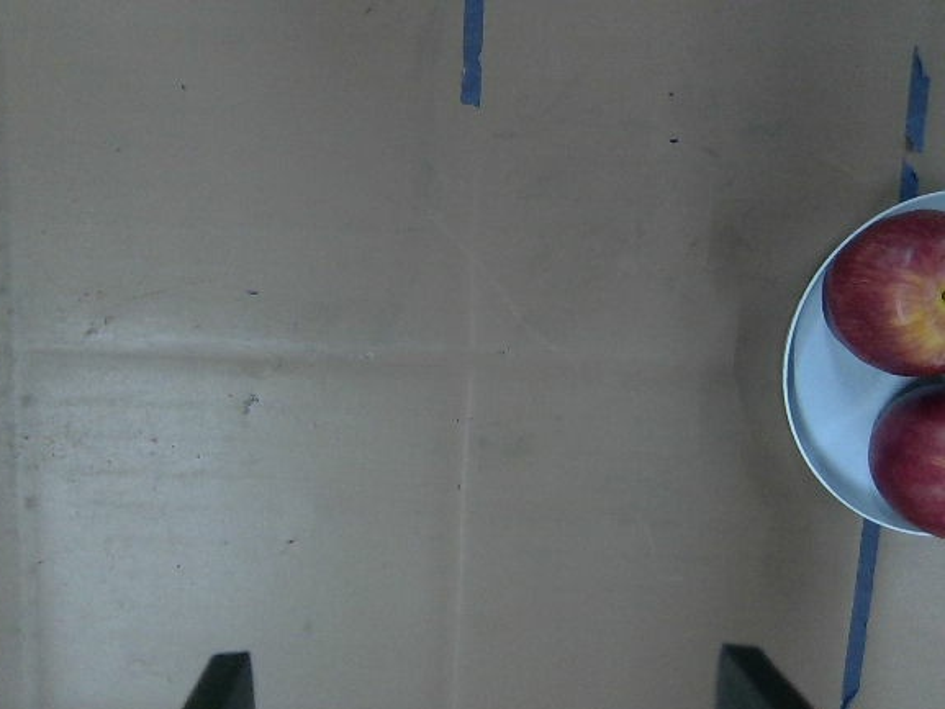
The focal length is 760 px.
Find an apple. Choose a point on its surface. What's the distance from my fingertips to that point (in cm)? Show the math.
Where the fingertips would meet: pixel (480, 669), depth ≈ 16.0 cm
Apple: pixel (885, 279), depth ≈ 34.7 cm
Ahead = object depth − fingertip depth = 34.7 − 16.0 = 18.7 cm
Right of the fingertips ≈ 19.9 cm
Down from the fingertips ≈ -11.1 cm
Straight-line distance = √(ahead² + right² + down²) = √(18.7² + 19.9² + (-11.1)²) = 29.5 cm
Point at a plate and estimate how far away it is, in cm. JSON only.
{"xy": [837, 393], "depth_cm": 41.2}
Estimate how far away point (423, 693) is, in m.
0.448
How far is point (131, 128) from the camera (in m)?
0.403
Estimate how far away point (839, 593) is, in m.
0.437
